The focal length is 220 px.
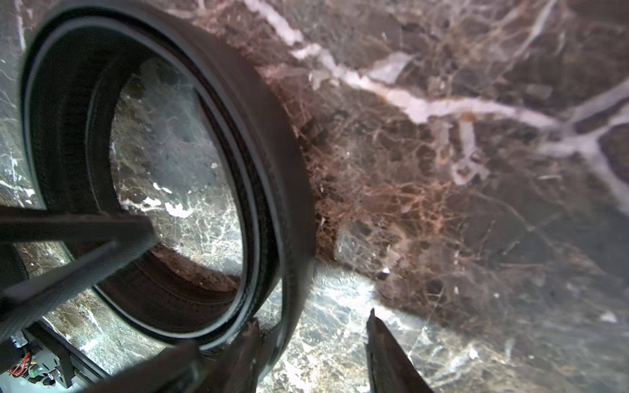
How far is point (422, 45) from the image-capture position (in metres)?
0.07

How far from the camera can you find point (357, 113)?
0.278ft

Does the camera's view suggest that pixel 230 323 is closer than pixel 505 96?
No

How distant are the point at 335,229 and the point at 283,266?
32 mm

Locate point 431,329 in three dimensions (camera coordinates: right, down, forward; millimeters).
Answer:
(54, 54, 99)

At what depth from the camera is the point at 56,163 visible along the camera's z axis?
0.407 feet

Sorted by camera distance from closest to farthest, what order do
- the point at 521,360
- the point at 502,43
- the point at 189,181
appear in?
the point at 502,43 < the point at 521,360 < the point at 189,181

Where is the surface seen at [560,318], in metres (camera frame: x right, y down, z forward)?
(0.091, 0.040, 0.081)

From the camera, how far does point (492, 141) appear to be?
0.07m

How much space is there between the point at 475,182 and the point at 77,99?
0.618ft

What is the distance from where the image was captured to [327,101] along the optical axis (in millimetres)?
87

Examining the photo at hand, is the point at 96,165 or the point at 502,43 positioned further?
the point at 96,165

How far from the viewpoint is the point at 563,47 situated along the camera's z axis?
0.202 ft

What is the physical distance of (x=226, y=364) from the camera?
67mm

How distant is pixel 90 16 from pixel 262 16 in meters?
0.06

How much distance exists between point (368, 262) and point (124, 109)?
0.509ft

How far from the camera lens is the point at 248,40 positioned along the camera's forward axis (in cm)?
9.1

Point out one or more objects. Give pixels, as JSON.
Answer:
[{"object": "coiled belt", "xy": [272, 136]}]
